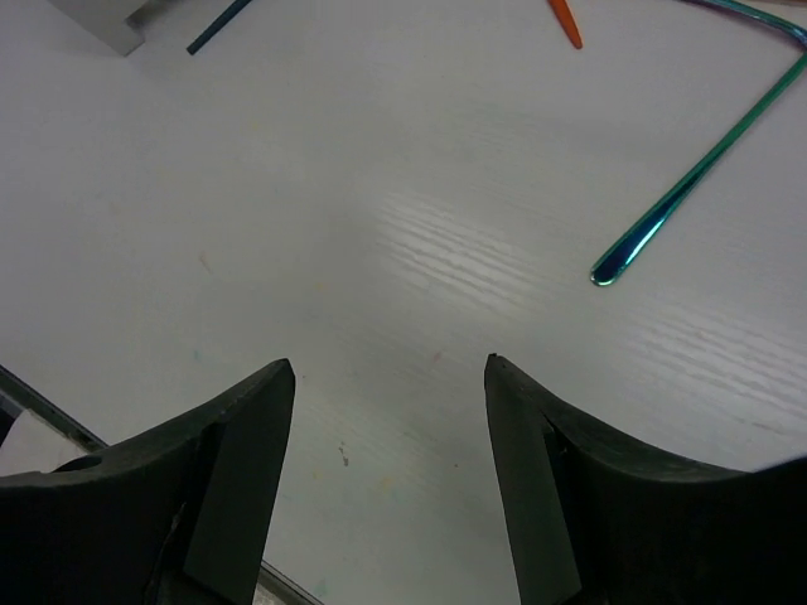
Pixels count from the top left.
[request] Does the left half of the photo contain less or more of the dark stick at [217, 25] than the right half?
A: more
B: less
[reply] A
[request] For someone standing behind the camera and looking the same way, is the orange knife at [575, 40] to their right or left?
A: left
B: right
[reply] B
[request] If the orange knife at [575, 40] were reflected across the gripper in the camera view, which side of the gripper would it end up on, right or left?
A: left
B: right
[reply] A
